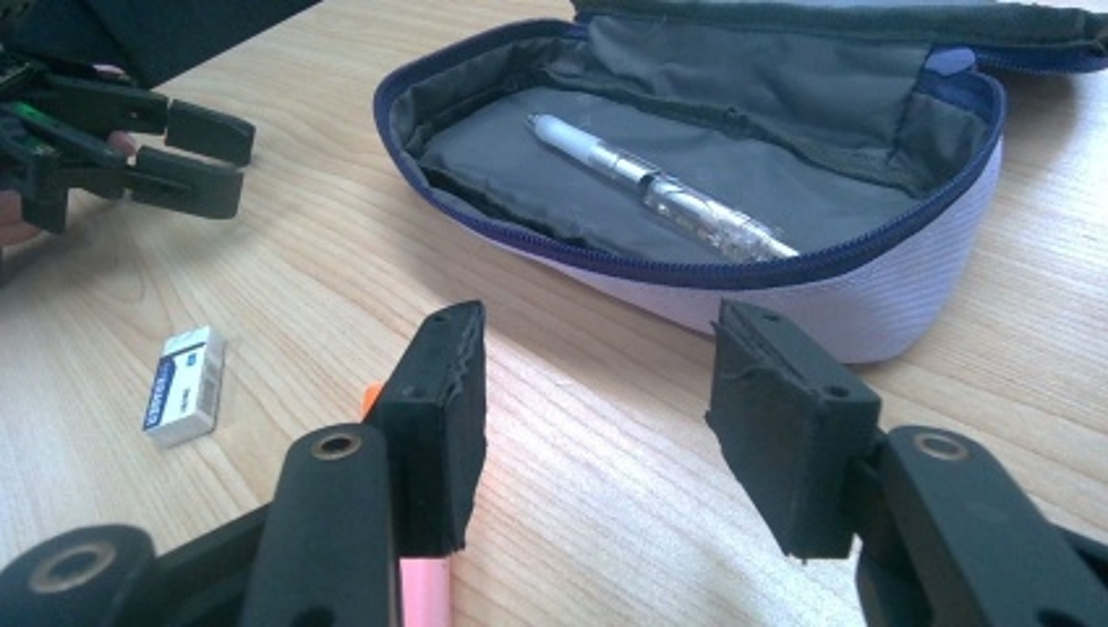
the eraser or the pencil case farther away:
the eraser
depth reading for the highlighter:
5 in
